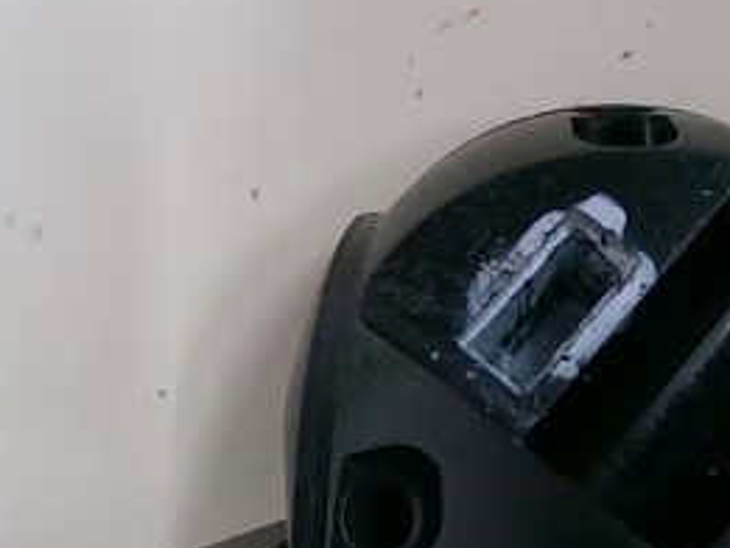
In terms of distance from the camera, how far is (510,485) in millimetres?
76

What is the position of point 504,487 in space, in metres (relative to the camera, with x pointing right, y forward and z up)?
(0.010, 0.076, -0.015)

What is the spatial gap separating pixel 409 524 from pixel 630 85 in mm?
56

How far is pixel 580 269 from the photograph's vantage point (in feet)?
0.272

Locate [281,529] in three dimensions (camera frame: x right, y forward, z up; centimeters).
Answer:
(-0.7, 9.0, -2.1)

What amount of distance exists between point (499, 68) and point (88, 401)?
0.052 metres

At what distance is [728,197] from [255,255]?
48 mm

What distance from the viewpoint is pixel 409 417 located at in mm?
79

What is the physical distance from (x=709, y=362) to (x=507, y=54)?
4.7cm

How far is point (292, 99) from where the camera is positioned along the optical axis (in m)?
0.118

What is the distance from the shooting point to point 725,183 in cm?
8.5

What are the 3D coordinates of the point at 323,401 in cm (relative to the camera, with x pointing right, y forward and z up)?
(-0.3, 8.1, -0.9)

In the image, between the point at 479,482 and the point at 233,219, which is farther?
the point at 233,219

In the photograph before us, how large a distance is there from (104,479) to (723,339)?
0.060m

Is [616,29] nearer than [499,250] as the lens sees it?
No

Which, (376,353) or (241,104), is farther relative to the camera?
(241,104)

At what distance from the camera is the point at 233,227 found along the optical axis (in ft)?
0.374

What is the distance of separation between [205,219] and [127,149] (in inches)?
0.45

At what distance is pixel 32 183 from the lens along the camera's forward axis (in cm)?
12.0

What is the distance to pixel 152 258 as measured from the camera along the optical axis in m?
0.115

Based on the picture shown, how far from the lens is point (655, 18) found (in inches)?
4.52
